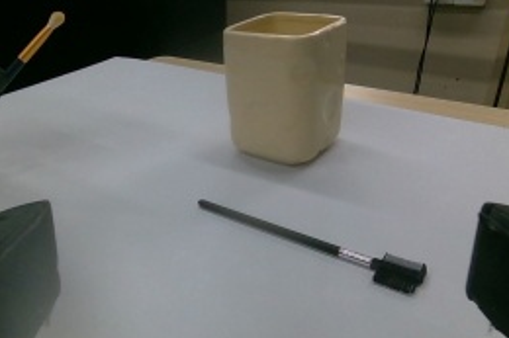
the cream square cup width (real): 10 cm
